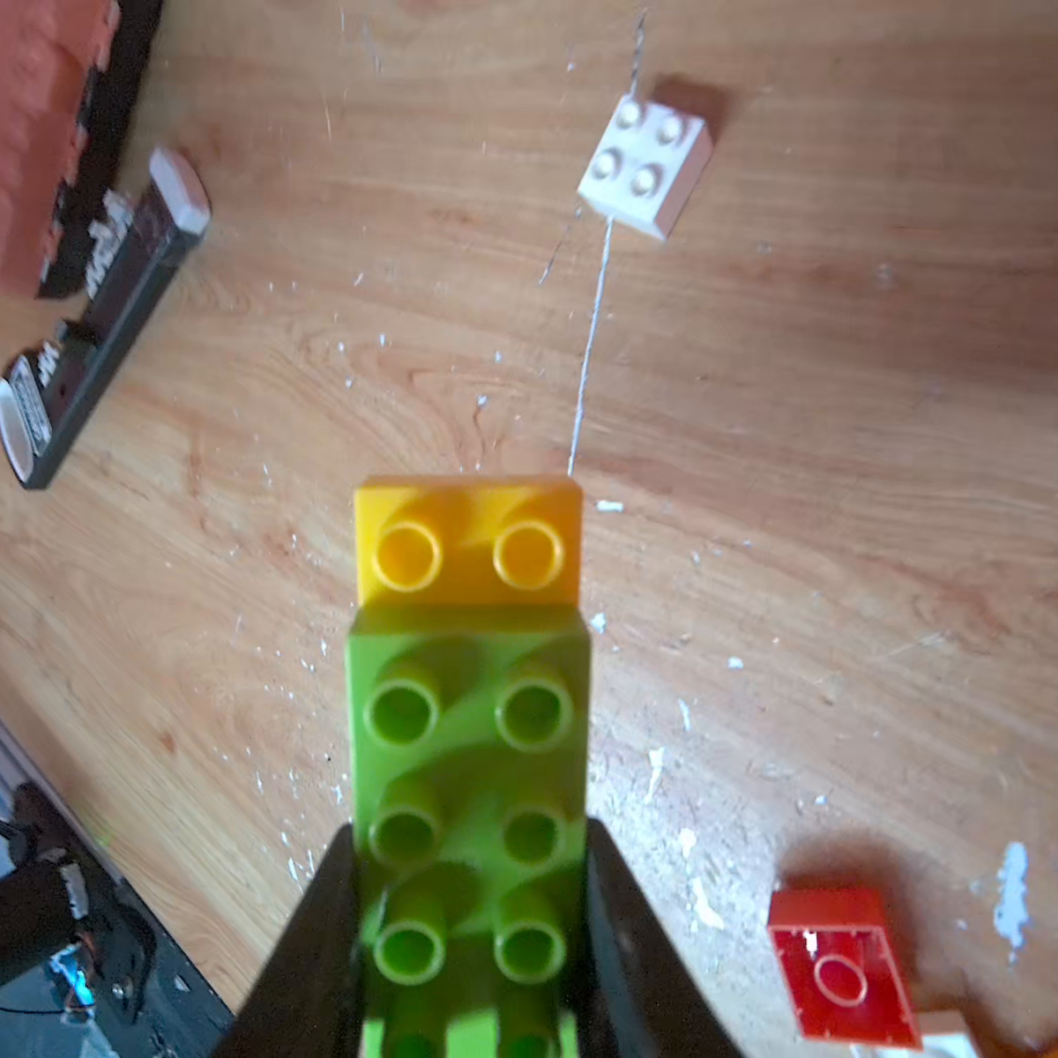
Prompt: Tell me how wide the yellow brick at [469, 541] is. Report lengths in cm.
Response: Somewhere near 1.5 cm.

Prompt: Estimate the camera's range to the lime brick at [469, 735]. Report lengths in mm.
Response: I'd estimate 75 mm.

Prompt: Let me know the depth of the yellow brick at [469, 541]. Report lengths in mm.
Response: Around 77 mm.

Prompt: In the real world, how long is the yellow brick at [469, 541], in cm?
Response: around 2.9 cm

